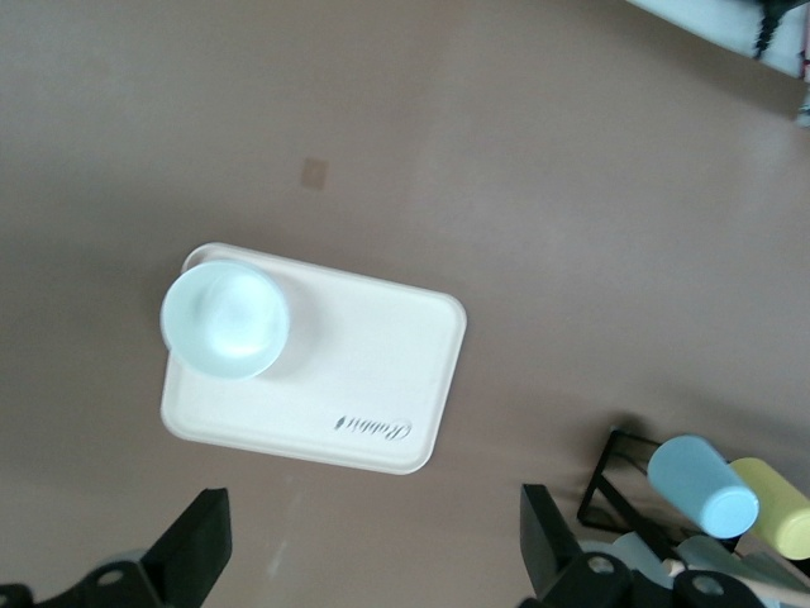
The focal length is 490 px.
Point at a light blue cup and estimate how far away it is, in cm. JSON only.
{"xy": [687, 471], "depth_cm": 50.6}
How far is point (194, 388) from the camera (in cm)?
54.2
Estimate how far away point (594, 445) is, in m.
0.613
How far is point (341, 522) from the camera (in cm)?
59.8
